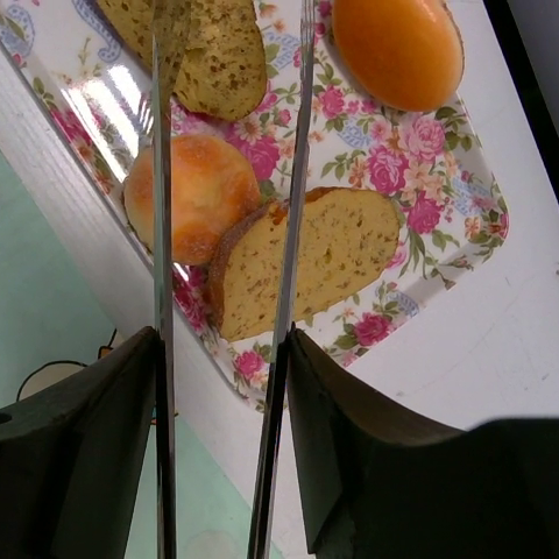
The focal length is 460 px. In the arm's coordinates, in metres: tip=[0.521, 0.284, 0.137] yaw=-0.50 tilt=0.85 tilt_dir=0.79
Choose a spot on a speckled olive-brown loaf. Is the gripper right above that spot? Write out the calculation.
Speckled olive-brown loaf: pixel (205, 46)
Spot straight below the gripper: (173, 302)
Offset right in the picture ≈ 0.011 m
Offset up in the picture ≈ 0.124 m
Picture right, in the arm's axes = (cos(yaw), sin(yaw)) = (cos(-0.50), sin(-0.50)) = (0.878, -0.479)
Picture up, in the arm's axes = (-sin(yaw), cos(yaw)) = (0.479, 0.878)
Move = offset right · picture right + offset up · picture up = 0.011 · (0.878, -0.479) + 0.124 · (0.479, 0.878) = (0.069, 0.104) m
Goal = tip + move = (0.521, 0.284) + (0.069, 0.104) = (0.590, 0.388) m
Length of the move = √(0.069² + 0.104²) = 0.125 m
Lined up (within 0.02 m)? 0.125 ≥ 0.02, so no
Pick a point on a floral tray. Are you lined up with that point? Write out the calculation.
Floral tray: pixel (427, 176)
Spot straight below the gripper: (173, 302)
Offset right in the picture ≈ 0.165 m
Offset up in the picture ≈ 0.077 m
Picture right, in the arm's axes = (cos(yaw), sin(yaw)) = (cos(-0.50), sin(-0.50)) = (0.878, -0.479)
Picture up, in the arm's axes = (-sin(yaw), cos(yaw)) = (0.479, 0.878)
Move = offset right · picture right + offset up · picture up = 0.165 · (0.878, -0.479) + 0.077 · (0.479, 0.878) = (0.182, -0.011) m
Goal = tip + move = (0.521, 0.284) + (0.182, -0.011) = (0.703, 0.273) m
Length of the move = √(0.182² + (-0.011)²) = 0.182 m
Lined up (within 0.02 m)? 0.182 ≥ 0.02, so no
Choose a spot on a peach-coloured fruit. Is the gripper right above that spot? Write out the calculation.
Peach-coloured fruit: pixel (202, 192)
Spot straight below the gripper: (173, 302)
Offset right in the picture ≈ 0.009 m
Offset up in the picture ≈ 0.055 m
Picture right, in the arm's axes = (cos(yaw), sin(yaw)) = (cos(-0.50), sin(-0.50)) = (0.878, -0.479)
Picture up, in the arm's axes = (-sin(yaw), cos(yaw)) = (0.479, 0.878)
Move = offset right · picture right + offset up · picture up = 0.009 · (0.878, -0.479) + 0.055 · (0.479, 0.878) = (0.034, 0.044) m
Goal = tip + move = (0.521, 0.284) + (0.034, 0.044) = (0.555, 0.328) m
Length of the move = √(0.034² + 0.044²) = 0.056 m
Lined up (within 0.02 m)? 0.056 ≥ 0.02, so no
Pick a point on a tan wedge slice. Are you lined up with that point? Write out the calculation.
Tan wedge slice: pixel (323, 250)
Spot straight below the gripper: (173, 302)
Offset right in the picture ≈ 0.070 m
Offset up in the picture ≈ 0.028 m
Picture right, in the arm's axes = (cos(yaw), sin(yaw)) = (cos(-0.50), sin(-0.50)) = (0.878, -0.479)
Picture up, in the arm's axes = (-sin(yaw), cos(yaw)) = (0.479, 0.878)
Move = offset right · picture right + offset up · picture up = 0.070 · (0.878, -0.479) + 0.028 · (0.479, 0.878) = (0.075, -0.009) m
Goal = tip + move = (0.521, 0.284) + (0.075, -0.009) = (0.596, 0.275) m
Length of the move = √(0.075² + (-0.009)²) = 0.076 m
Lined up (within 0.02 m)? 0.076 ≥ 0.02, so no
